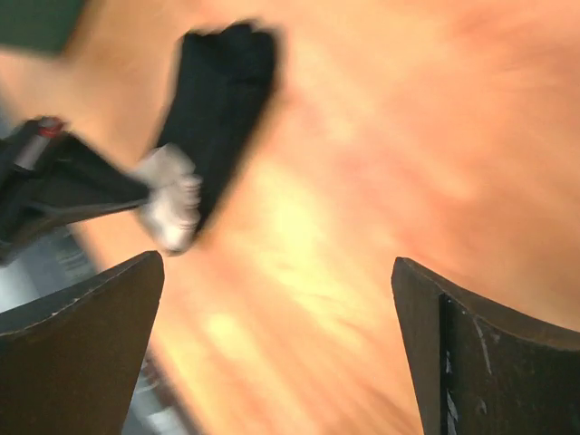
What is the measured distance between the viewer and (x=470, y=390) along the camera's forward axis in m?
0.083

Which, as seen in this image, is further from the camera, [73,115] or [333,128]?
[73,115]

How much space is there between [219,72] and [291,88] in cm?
6.2

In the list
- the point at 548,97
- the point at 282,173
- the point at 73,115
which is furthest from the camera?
the point at 73,115

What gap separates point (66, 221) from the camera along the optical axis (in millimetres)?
295

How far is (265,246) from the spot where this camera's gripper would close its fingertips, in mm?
158

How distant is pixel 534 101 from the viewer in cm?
22.0

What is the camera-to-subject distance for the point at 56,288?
0.437 metres

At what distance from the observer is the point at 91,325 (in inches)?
3.81

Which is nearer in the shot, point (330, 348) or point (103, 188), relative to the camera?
point (330, 348)

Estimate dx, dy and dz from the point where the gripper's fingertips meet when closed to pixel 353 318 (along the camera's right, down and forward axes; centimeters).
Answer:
(5.0, 5.4, 12.5)

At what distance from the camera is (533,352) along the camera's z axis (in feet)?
0.203

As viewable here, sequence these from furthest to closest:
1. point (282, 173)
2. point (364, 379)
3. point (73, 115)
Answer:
point (73, 115)
point (282, 173)
point (364, 379)

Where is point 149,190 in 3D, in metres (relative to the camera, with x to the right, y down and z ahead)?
(-0.121, -0.023, 0.333)

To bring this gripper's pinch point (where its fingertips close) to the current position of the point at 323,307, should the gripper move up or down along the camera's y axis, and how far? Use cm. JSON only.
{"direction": "down", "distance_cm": 4.9}

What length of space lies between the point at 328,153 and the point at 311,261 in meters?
0.080

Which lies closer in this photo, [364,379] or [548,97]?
[548,97]

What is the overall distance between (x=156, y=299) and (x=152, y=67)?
11.17 inches

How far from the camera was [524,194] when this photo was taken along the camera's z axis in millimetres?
224

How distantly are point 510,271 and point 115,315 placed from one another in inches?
8.47

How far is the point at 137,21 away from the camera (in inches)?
14.48

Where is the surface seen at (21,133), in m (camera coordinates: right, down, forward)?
(-0.182, -0.057, 0.261)

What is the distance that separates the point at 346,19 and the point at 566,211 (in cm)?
18.7

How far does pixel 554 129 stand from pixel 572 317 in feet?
0.348

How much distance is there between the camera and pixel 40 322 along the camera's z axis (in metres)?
0.081

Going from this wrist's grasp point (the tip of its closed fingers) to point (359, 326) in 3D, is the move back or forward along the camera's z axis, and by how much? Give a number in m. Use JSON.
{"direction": "forward", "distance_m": 0.123}

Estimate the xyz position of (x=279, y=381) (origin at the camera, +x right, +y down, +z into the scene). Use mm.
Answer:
(-8, 128, 303)
